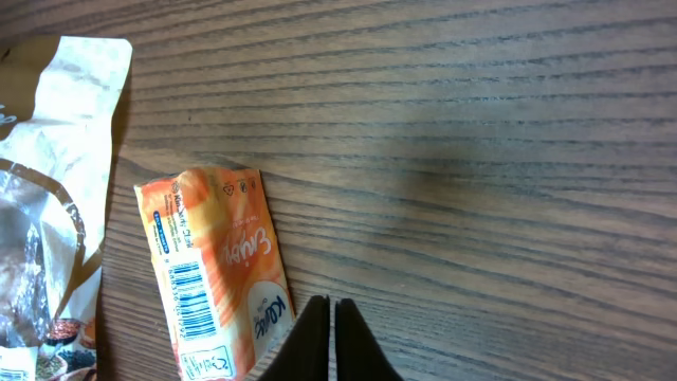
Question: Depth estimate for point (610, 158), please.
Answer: 12.4 centimeters

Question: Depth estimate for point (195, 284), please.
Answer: 11.8 centimeters

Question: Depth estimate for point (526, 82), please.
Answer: 12.9 centimeters

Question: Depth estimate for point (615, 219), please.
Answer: 12.5 centimeters

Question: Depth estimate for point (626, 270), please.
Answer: 12.5 centimeters

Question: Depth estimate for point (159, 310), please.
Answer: 18.3 centimeters

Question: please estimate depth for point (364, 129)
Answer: 14.7 centimeters

